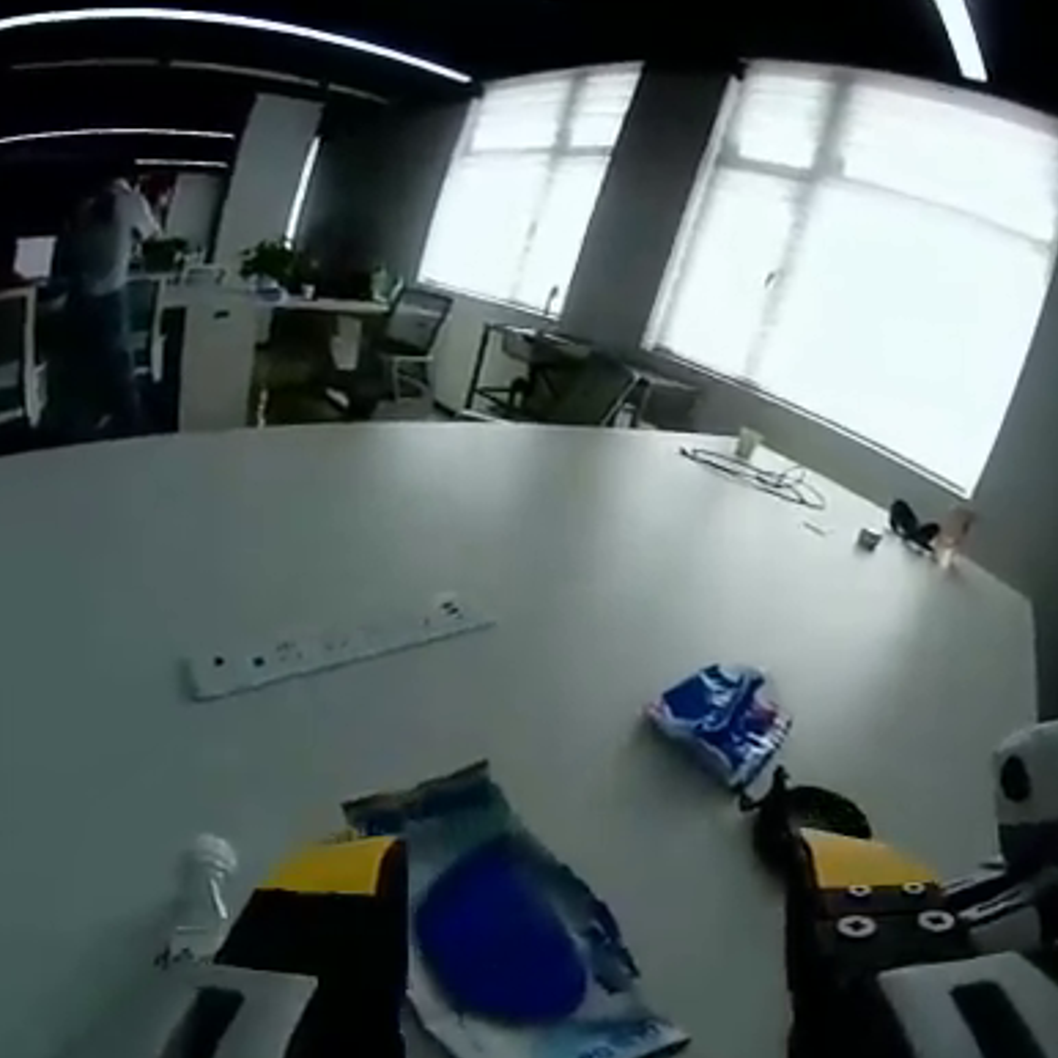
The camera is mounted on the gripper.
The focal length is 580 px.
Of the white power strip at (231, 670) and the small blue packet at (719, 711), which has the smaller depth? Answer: Going with the white power strip.
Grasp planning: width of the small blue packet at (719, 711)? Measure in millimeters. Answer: 107 millimeters, roughly.
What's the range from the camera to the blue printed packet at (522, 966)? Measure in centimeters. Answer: 25.5 centimeters, roughly.
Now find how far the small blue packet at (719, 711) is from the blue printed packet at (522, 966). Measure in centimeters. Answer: Roughly 29.3 centimeters in a straight line.
